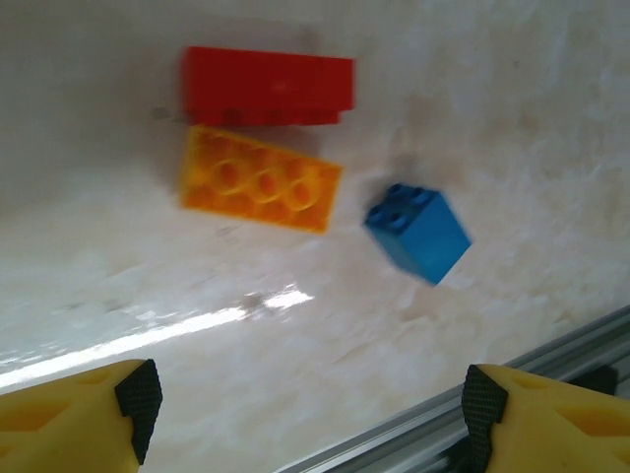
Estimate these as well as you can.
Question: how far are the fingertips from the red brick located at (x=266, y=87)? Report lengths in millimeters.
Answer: Roughly 100 millimeters

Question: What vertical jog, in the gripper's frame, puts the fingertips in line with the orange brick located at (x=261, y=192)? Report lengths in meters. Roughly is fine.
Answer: 0.02 meters up

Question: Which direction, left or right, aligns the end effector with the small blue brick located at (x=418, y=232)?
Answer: Right

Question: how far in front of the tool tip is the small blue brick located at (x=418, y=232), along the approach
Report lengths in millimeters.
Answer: Roughly 96 millimeters

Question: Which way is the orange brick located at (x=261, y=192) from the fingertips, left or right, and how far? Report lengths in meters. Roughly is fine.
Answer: 0.02 meters to the left

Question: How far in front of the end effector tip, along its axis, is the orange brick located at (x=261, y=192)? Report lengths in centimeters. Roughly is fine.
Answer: Roughly 8 centimeters

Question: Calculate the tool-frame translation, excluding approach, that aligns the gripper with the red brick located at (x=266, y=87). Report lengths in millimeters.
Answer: 16 millimeters to the left, 60 millimeters up

